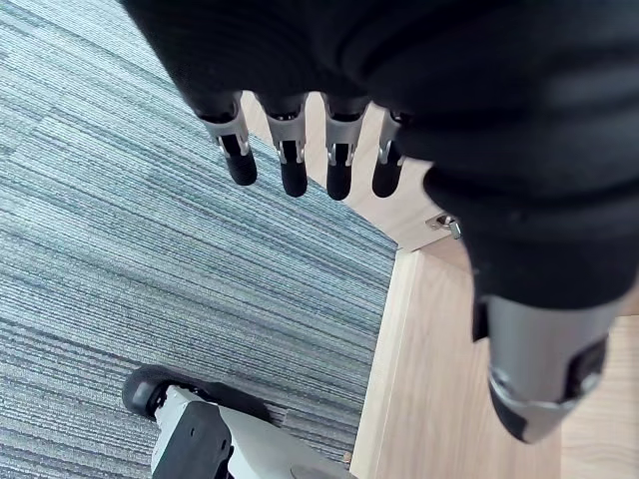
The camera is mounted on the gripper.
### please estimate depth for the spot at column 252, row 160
6.2in

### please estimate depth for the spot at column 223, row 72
2.8in

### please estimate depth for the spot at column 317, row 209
22.0in

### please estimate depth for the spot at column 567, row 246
1.7in

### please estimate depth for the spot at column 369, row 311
21.4in

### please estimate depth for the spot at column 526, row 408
2.6in

